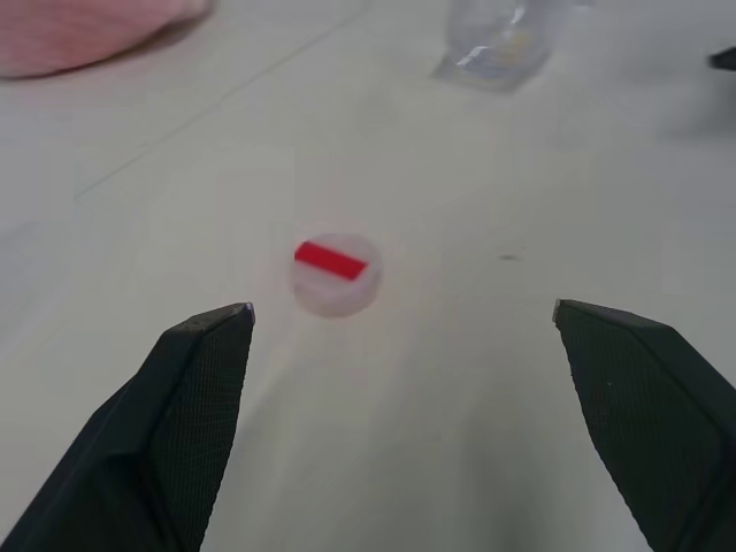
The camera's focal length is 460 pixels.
Operator: Is the cap located at column 334, row 274 nearer the camera than the spot at pixel column 584, row 401, or is it the reverse?
Robot: spot at pixel column 584, row 401
